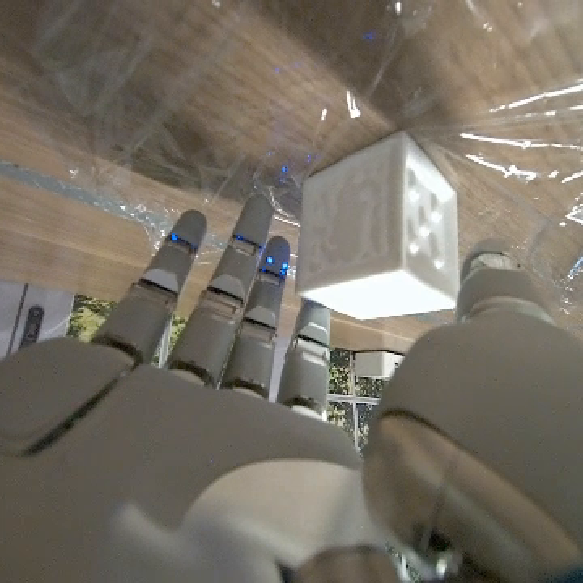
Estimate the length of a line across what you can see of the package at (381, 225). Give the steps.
Physical span ≈ 6.4 cm
Endpoints: (302, 228), (457, 224)
Span in the image = √((457 - 302)² + (228 - 224)²) = 155 px
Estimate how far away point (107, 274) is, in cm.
34.1
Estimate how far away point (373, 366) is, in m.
0.693
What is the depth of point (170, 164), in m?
0.166
